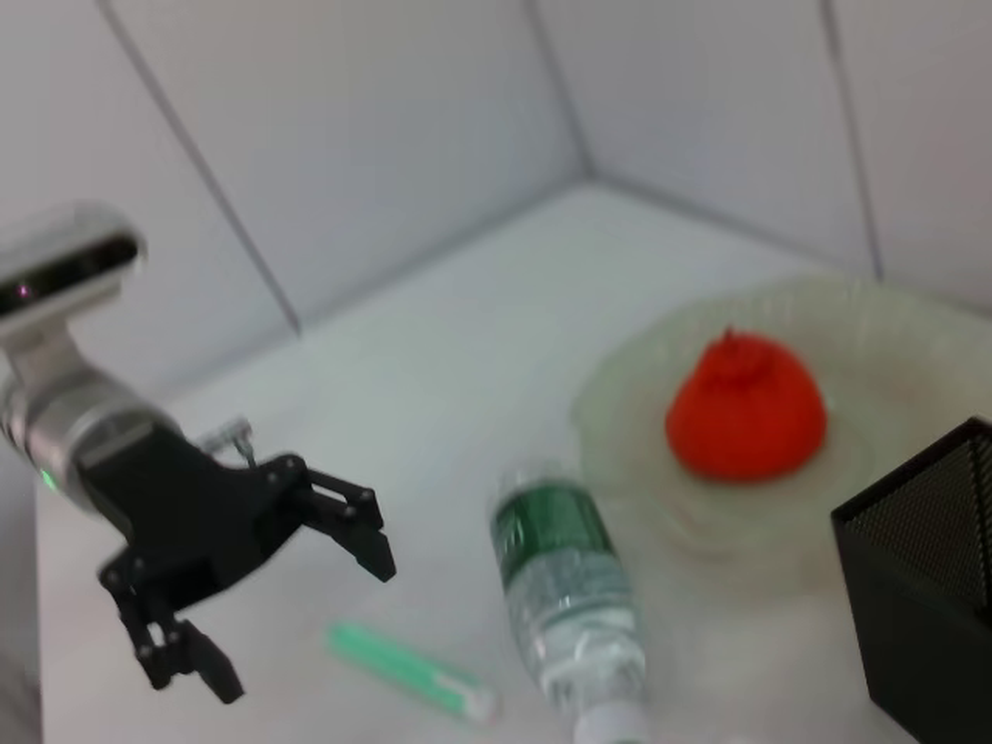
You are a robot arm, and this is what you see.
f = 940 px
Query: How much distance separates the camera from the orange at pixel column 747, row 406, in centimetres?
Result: 49.5 cm
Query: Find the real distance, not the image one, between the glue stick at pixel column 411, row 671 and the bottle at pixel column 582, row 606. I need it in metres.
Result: 0.112 m
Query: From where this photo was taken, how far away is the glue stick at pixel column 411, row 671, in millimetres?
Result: 474 mm
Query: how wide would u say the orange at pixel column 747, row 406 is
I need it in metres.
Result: 0.078 m
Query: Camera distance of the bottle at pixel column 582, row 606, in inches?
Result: 16.2 in
